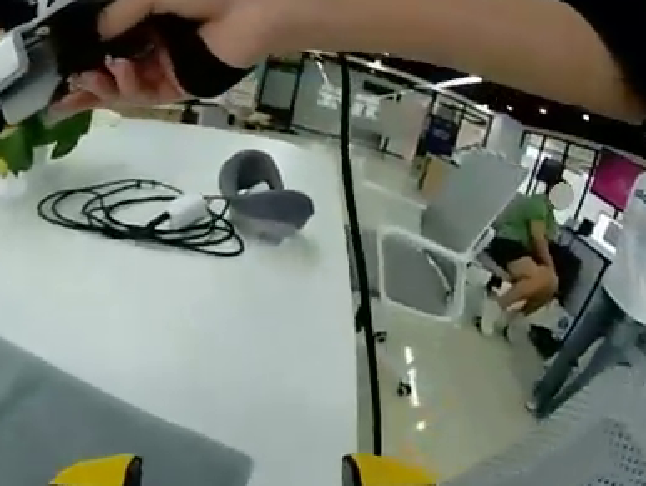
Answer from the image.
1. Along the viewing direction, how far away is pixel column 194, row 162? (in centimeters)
79.7
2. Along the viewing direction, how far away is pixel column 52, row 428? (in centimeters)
14.4
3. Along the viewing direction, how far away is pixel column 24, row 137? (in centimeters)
32.0
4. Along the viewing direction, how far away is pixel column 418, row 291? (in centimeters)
117.0
